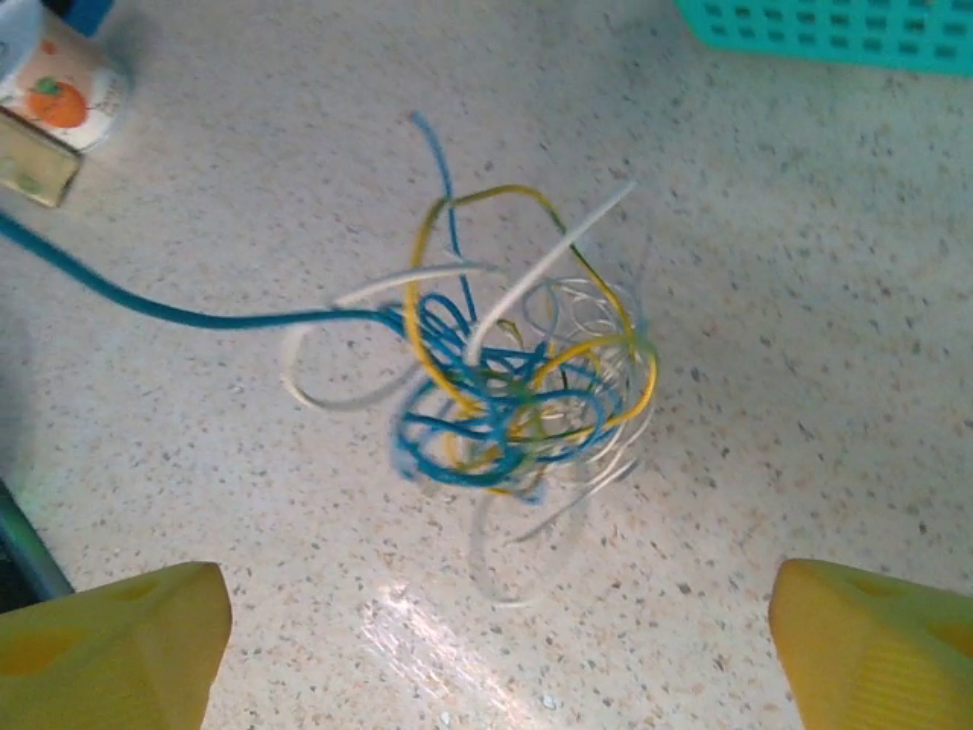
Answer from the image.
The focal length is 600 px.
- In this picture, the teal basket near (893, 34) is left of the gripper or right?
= right
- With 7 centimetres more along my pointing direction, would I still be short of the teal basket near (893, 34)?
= Yep.
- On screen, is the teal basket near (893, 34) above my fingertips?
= Yep.
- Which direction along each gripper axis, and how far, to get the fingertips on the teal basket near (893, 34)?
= Right 12.8 centimetres, up 8.5 centimetres and forward 15.0 centimetres.
